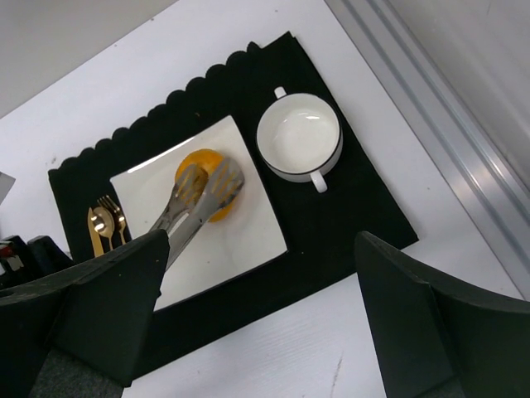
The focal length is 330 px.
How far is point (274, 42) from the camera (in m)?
0.490
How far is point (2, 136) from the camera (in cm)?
60.6
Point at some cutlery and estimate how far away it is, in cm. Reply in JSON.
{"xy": [225, 184], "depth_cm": 41.4}
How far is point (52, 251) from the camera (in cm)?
23.0
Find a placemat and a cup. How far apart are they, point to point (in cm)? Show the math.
Placemat: at (320, 224), depth ≈ 41.8 cm
Cup: at (299, 128), depth ≈ 43.6 cm
Difference in the image plane ≈ 12.9 cm
Depth difference = 43.6 - 41.8 = 1.8 cm
Distance = sqrt(difference in the image plane^2 + depth difference^2) = sqrt(12.9^2 + 1.8^2) = 13.0 cm
